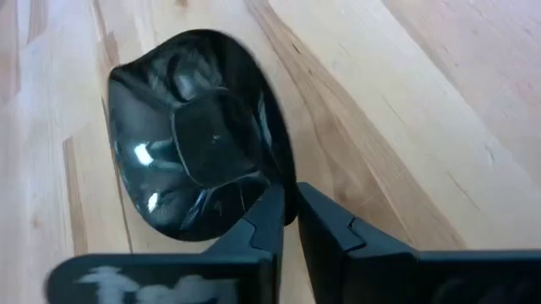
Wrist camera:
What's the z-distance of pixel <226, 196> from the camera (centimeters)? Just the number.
13.0
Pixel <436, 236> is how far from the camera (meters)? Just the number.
0.098
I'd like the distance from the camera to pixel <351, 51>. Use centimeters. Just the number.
12.9
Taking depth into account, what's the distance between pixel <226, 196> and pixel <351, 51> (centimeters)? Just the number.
8.9
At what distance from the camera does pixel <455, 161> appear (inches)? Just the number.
4.0
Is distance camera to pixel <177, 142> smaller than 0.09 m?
No
